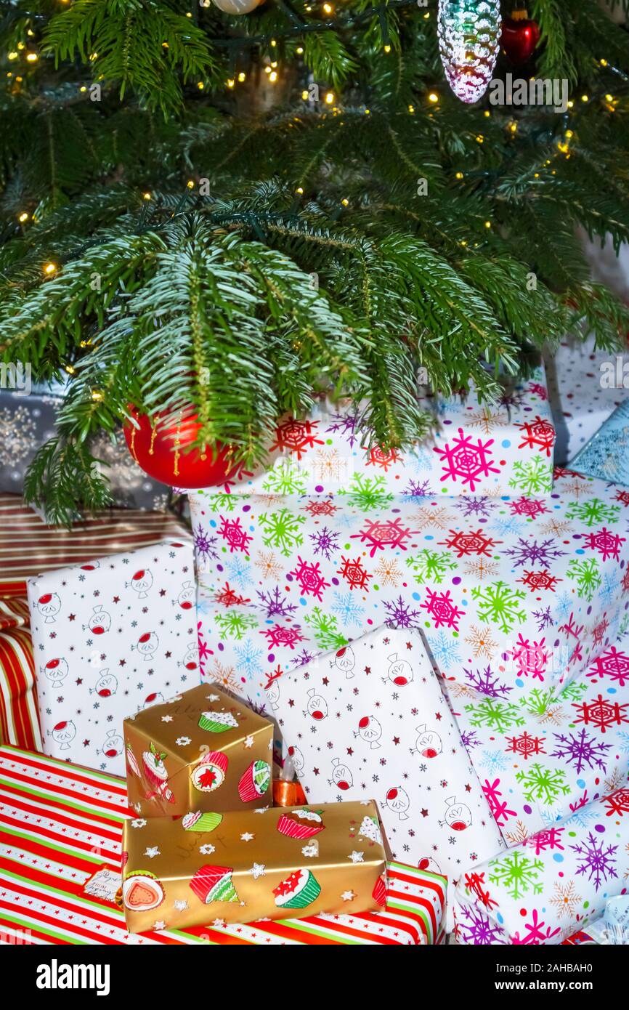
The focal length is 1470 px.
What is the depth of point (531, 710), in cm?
113.0
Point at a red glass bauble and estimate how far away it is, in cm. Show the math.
Location: (176, 453)
Endpoints: (124, 429), (230, 476)
Apparent size = √((230 − 124)² + (476 − 429)²) = 116 px
Physical size ≈ 6.9 cm
Depth = focal length × physical size / apparent size = 1470 × 6.9 / 116 = 87.4 cm
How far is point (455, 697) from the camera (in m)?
1.145
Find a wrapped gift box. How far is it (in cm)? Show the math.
Location: (434, 461)
Endpoints: (225, 485), (553, 434)
Apparent size = √((553 − 225)² + (485 − 434)²) = 332 px
Physical size ≈ 26.6 cm
Depth = focal length × physical size / apparent size = 1470 × 26.6 / 332 = 117.8 cm
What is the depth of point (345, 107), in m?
1.093
